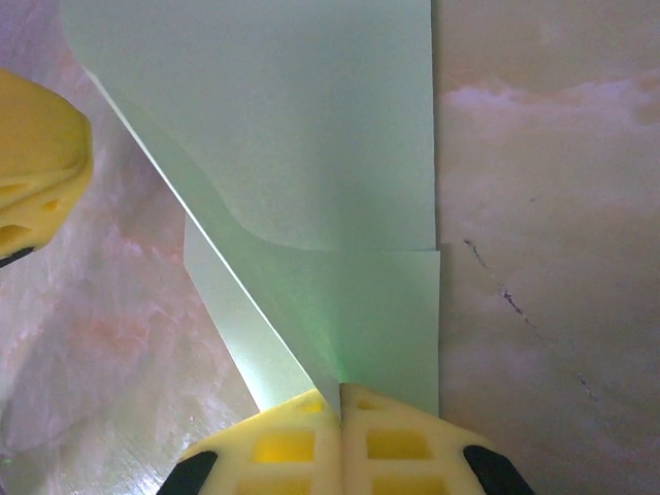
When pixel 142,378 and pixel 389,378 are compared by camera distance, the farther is pixel 142,378.
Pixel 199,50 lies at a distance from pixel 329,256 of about 102 millimeters.
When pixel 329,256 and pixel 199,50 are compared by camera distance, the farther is pixel 199,50.
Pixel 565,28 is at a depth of 75 millimeters.
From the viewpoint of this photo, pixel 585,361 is 69 millimeters away.
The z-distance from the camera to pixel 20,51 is 330 millimeters.
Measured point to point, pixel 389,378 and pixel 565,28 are 79 millimeters apart.
